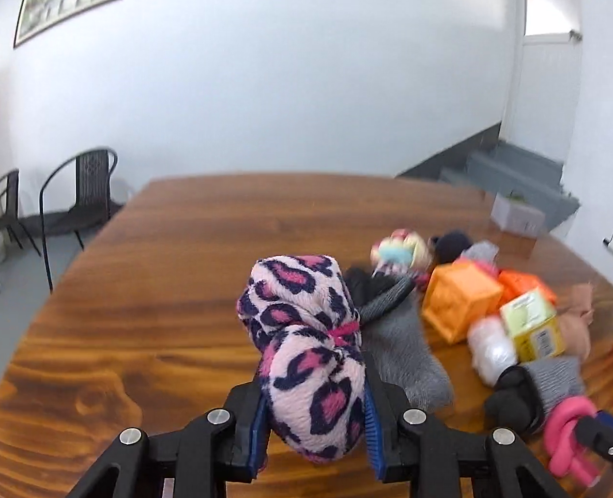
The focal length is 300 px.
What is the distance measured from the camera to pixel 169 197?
55.5 cm

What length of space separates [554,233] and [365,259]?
1.493 m

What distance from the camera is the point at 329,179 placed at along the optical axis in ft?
2.342

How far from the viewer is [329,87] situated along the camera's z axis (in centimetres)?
167.4

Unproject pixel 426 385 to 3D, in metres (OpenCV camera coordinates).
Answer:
(0.078, 0.087, 0.168)

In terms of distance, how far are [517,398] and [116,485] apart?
0.711ft

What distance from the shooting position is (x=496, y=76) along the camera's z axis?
1.601 m

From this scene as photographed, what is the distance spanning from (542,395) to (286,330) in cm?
18.2

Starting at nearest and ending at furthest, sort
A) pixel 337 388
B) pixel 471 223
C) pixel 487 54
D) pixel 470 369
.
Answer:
1. pixel 337 388
2. pixel 470 369
3. pixel 471 223
4. pixel 487 54

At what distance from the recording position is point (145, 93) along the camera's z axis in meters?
1.558

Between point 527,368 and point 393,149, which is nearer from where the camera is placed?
point 527,368

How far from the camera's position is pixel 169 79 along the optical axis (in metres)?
1.544

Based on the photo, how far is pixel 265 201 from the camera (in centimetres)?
54.3

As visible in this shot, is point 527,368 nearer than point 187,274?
Yes

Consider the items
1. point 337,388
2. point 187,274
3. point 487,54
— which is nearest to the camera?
point 337,388

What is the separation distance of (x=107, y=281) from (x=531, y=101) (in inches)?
93.94

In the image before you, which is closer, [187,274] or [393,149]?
[187,274]

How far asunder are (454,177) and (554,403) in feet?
6.636

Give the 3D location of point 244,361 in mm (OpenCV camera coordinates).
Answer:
(-49, 87, 220)

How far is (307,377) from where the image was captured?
0.083m

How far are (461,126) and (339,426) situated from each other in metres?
2.257

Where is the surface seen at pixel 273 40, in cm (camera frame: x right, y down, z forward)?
(-21.0, -129.0, 150.6)

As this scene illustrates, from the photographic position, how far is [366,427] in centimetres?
8.2
